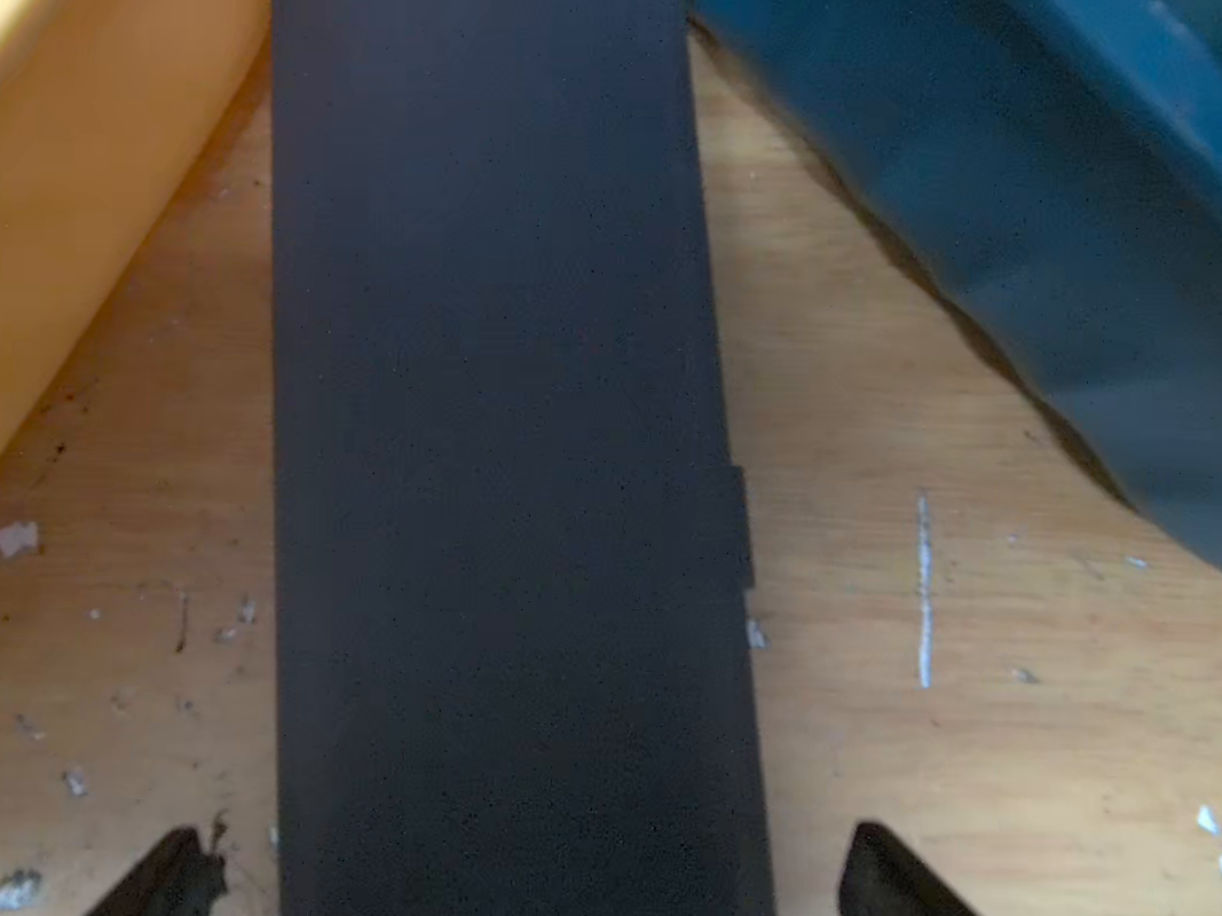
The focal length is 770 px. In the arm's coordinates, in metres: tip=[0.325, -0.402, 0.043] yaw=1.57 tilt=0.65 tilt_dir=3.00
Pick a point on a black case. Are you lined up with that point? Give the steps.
Black case: pixel (497, 388)
Going straight down, the gripper lands at: (503, 853)
Offset right in the picture ~ 0.000 m
Offset up in the picture ~ 0.058 m
Picture right, in the arm's axes = (cos(yaw), sin(yaw)) = (cos(1.57), sin(1.57)) = (0.001, 1.000)
Picture up, in the arm's axes = (-sin(yaw), cos(yaw)) = (-1.000, 0.001)
Move = offset right * picture right + offset up * picture up = 0.000 * (0.001, 1.000) + 0.058 * (-1.000, 0.001) = (-0.058, 0.000) m
New position = tip + move = (0.325, -0.402) + (-0.058, 0.000) = (0.267, -0.402) m
Distance to move = sqrt((-0.058)**2 + 0.000**2) = 0.058 m
Lined up (within 0.02 m)? 0.058 >= 0.02, so no
